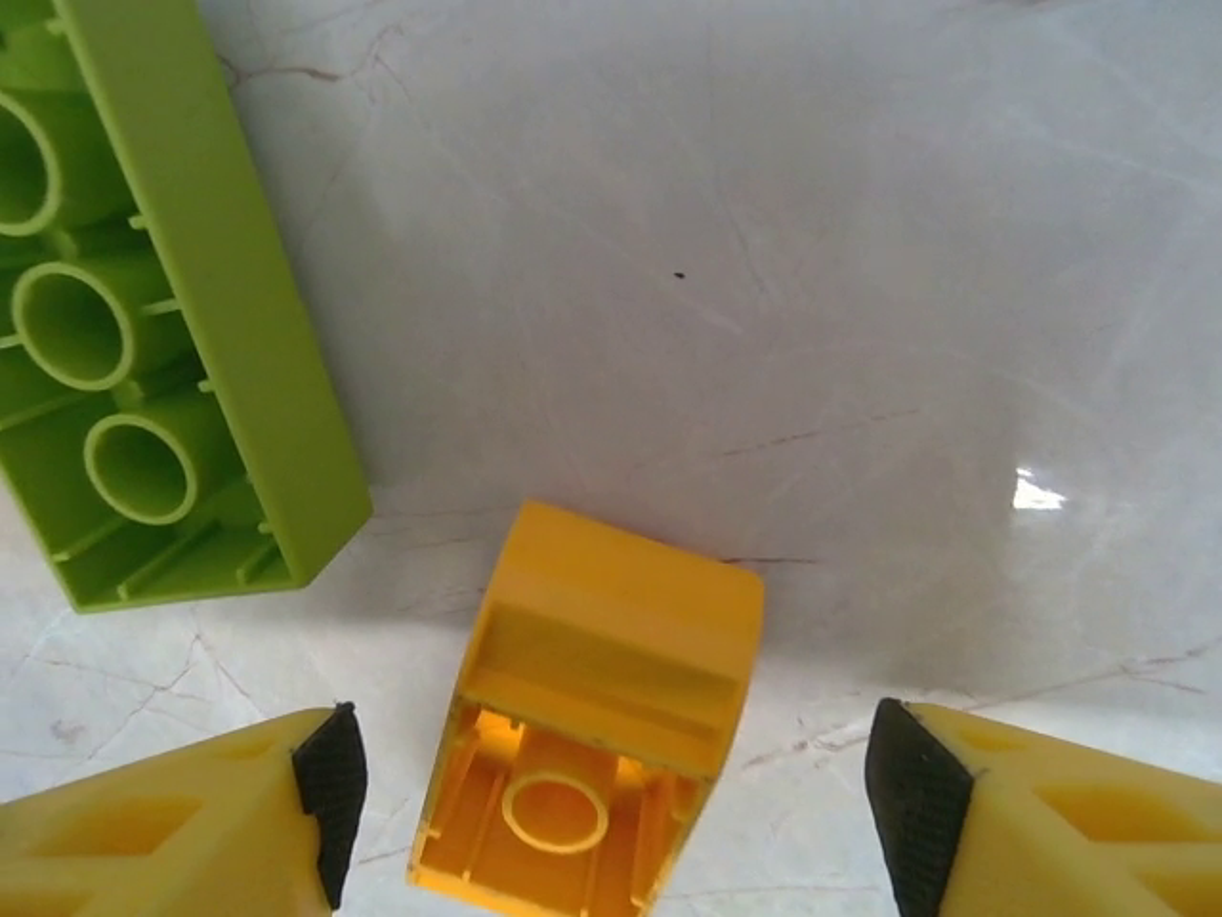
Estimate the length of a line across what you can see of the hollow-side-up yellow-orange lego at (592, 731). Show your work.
Physical span ≈ 3.1 cm
Opposite edges: (454, 686), (719, 773)
Span in pixels = √((719 − 454)² + (773 − 686)²) = 279 px
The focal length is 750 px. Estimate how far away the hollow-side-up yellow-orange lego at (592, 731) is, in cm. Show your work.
Distance from the camera = focal length × physical span / span in pixels = 750 × 3.1 / 279 = 8.3 cm
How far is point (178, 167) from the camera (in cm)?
7.2
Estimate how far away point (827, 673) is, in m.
0.104
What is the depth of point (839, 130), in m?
0.078
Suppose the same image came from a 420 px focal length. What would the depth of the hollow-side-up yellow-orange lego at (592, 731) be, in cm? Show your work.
Distance from the camera = focal length × physical span / span in pixels = 420 × 3.1 / 279 = 4.7 cm
